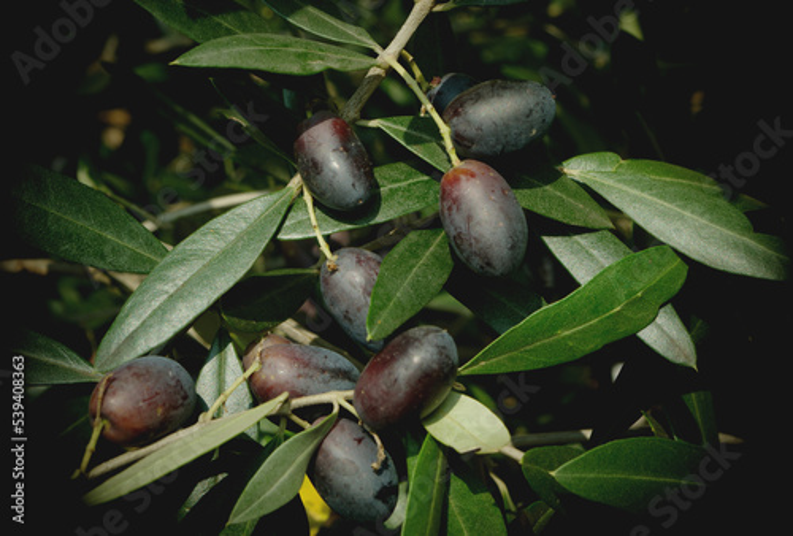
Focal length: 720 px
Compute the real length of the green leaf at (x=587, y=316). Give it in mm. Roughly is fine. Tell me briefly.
The real-world length of the green leaf at (x=587, y=316) comes to approximately 49 millimeters.

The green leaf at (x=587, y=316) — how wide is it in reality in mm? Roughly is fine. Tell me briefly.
The green leaf at (x=587, y=316) has a width of 12 millimeters.

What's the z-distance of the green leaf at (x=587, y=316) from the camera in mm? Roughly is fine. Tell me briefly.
The green leaf at (x=587, y=316) lies at roughly 143 millimeters from the camera.

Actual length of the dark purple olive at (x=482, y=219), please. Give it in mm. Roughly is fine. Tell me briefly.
Measured end to end, the dark purple olive at (x=482, y=219) is approximately 23 millimeters.

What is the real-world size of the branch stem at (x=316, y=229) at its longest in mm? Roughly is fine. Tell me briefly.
At its longest, the branch stem at (x=316, y=229) measures roughly 18 millimeters.

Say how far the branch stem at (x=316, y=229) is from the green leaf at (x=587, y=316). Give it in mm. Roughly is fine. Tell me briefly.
From the branch stem at (x=316, y=229) to the green leaf at (x=587, y=316) it is 58 millimeters.

